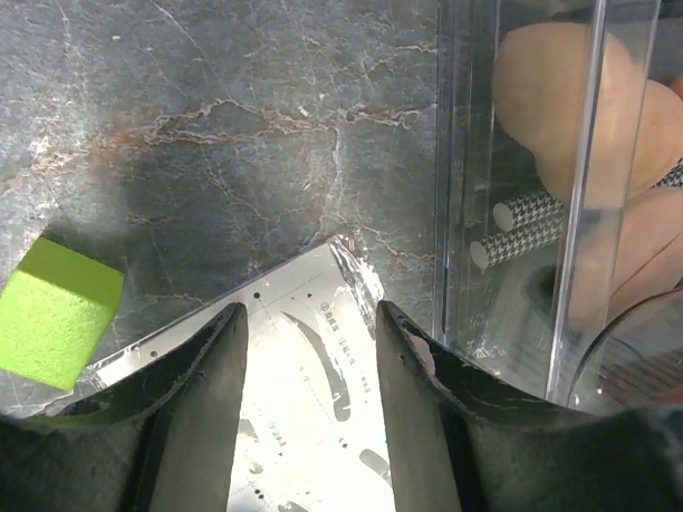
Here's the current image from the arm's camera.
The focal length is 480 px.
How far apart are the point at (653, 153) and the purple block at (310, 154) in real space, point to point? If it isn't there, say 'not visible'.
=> not visible
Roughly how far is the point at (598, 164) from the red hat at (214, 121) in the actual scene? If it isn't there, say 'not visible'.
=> not visible
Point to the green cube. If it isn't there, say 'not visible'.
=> (46, 314)
